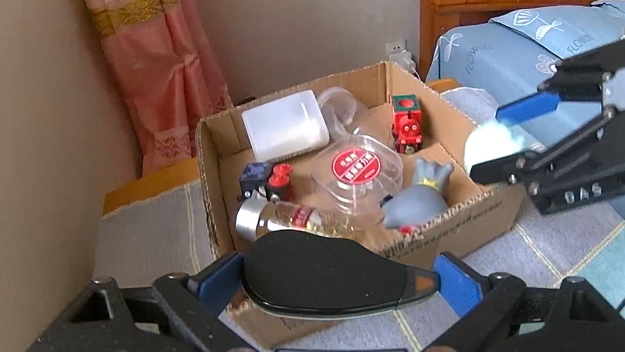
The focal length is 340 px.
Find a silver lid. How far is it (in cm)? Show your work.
Pixel: (248, 214)
Opposite edges: (241, 238), (257, 195)
Span in the image = sqrt((257 - 241)^2 + (238 - 195)^2) = 46 px
Physical span ≈ 3.9 cm
Depth = focal length * physical span / span in the image = 340 * 3.9 / 46 = 28.8 cm
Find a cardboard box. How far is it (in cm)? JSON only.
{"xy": [480, 214], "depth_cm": 24.5}
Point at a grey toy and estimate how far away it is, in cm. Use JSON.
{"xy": [419, 203], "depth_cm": 26.9}
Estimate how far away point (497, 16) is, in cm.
98.8
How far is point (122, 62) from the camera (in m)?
0.581
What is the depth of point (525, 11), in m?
0.886
